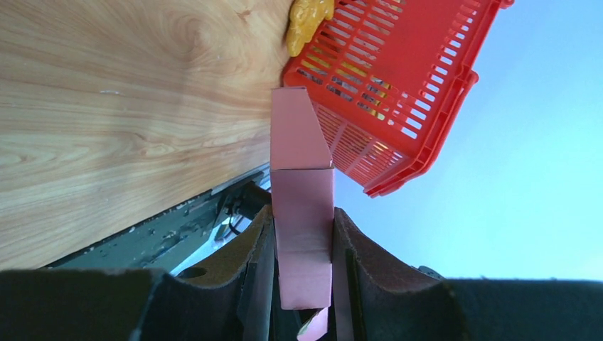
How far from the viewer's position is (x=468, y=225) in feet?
2.685

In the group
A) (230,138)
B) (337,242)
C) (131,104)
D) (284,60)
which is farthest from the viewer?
(284,60)

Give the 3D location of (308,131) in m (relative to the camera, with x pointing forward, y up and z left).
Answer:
(0.148, 0.020, -0.001)

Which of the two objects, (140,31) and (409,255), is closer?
(140,31)

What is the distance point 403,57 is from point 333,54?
0.100 metres

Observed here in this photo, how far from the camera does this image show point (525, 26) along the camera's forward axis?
0.722 m

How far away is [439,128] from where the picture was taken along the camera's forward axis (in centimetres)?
41.1

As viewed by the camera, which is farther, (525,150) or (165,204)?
(525,150)

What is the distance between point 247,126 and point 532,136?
72.1 centimetres

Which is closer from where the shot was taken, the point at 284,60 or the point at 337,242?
the point at 337,242

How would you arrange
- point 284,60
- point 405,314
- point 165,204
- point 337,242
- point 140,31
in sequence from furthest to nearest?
point 284,60
point 165,204
point 140,31
point 337,242
point 405,314

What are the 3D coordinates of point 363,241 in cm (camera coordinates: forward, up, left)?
(9.8, -2.2, -1.8)

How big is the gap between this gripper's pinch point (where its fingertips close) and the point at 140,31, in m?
0.132

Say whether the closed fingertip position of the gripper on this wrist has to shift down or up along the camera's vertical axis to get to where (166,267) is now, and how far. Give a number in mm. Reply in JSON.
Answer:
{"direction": "down", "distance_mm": 102}

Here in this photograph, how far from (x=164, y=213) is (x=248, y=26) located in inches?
7.92

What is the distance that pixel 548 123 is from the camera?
0.743 m

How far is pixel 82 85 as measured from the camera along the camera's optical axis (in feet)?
0.492

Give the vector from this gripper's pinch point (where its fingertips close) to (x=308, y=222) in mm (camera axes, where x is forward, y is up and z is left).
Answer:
(-21, -3, -2)

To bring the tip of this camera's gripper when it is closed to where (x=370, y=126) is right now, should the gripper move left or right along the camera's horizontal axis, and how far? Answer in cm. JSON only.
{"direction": "right", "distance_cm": 8.9}

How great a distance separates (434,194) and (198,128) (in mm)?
698

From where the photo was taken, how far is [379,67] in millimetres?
435

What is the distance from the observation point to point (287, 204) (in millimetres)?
124

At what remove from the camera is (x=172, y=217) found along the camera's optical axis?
0.334m

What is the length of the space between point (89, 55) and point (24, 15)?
33 millimetres

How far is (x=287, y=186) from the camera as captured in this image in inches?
4.74

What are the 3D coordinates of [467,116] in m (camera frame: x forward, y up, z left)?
(0.776, 0.144, -0.408)

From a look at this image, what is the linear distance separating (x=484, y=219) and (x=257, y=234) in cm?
86.5
